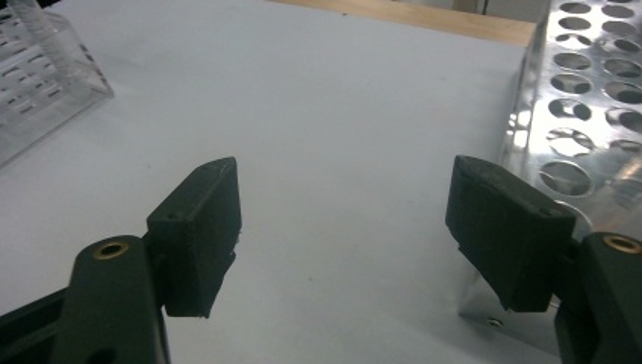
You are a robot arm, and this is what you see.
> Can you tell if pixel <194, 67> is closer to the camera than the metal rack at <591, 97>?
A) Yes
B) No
B)
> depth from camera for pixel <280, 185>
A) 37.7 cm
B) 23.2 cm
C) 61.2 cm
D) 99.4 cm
B)
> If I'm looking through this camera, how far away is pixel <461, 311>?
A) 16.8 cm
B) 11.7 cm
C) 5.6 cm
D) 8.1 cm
A)
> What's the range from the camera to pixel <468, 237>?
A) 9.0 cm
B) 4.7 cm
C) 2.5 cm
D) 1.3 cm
A)
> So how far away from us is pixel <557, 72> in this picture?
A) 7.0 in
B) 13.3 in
A)
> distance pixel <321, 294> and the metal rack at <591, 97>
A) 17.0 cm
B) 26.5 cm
A)
